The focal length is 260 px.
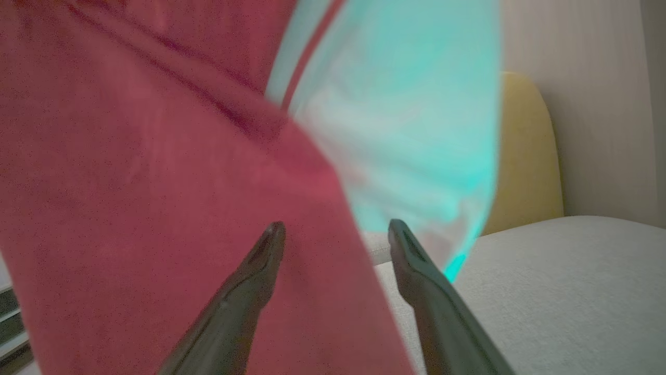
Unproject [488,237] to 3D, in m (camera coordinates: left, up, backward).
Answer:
(-0.296, -0.056, -0.487)

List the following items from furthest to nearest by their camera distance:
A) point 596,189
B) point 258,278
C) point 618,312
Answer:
point 596,189, point 618,312, point 258,278

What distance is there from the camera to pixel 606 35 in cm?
39.5

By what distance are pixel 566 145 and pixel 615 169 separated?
11.0cm

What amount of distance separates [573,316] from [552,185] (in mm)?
429

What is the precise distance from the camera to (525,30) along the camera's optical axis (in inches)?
21.93

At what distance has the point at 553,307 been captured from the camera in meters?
0.272

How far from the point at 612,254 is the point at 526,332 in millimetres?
195

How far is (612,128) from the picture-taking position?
1.442 feet

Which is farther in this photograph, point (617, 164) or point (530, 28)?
point (530, 28)

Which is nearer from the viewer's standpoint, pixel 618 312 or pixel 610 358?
pixel 610 358

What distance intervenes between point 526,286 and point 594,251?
126 millimetres

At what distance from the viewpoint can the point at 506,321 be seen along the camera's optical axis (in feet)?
0.904

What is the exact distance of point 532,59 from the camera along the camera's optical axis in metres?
0.564

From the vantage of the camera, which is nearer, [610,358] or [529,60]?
[610,358]

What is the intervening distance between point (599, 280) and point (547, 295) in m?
0.062

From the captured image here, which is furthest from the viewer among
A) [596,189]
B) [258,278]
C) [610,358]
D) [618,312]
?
[596,189]

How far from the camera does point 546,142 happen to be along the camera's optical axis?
54.4 cm

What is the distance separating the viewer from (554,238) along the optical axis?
40.8cm

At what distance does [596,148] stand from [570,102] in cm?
10.8

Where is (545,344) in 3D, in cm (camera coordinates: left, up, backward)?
(-20.2, -12.9, -23.7)

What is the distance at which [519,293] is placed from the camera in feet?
1.009

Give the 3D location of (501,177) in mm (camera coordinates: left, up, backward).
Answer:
(-367, 68, -557)
